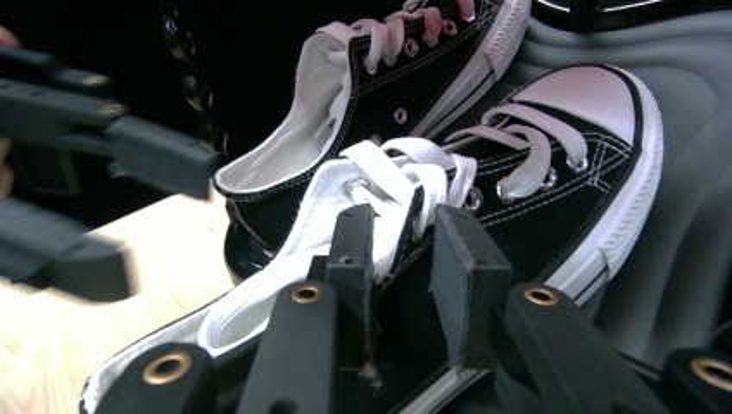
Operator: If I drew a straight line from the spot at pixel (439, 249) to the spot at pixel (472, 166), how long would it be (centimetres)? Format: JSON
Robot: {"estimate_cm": 5.9}
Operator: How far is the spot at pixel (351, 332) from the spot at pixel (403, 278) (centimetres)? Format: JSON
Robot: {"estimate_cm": 4.8}
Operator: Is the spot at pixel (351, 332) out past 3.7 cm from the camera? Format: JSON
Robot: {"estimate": true}
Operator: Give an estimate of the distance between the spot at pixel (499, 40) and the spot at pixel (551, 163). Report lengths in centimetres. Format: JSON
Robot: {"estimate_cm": 15.2}
